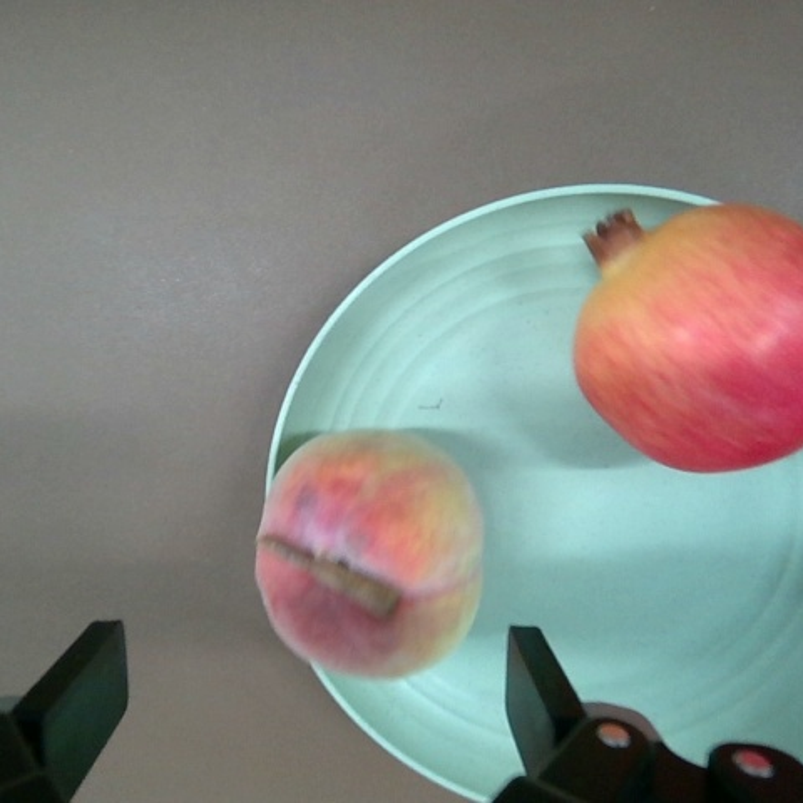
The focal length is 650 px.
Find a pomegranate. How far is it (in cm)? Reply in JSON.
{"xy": [720, 338], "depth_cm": 16.3}
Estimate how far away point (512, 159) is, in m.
0.24
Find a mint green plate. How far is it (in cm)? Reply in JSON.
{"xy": [716, 603], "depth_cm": 24.2}
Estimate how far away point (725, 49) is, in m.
0.23
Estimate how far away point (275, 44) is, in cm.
25.1
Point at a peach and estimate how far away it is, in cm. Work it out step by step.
Pixel: (370, 534)
Endpoints: (365, 674), (373, 430)
Apparent size = sqrt((373 - 365)^2 + (674 - 430)^2) = 244 px
Real size: about 7.7 cm
Depth = focal length * real size / apparent size = 650 * 7.7 / 244 = 20.5 cm
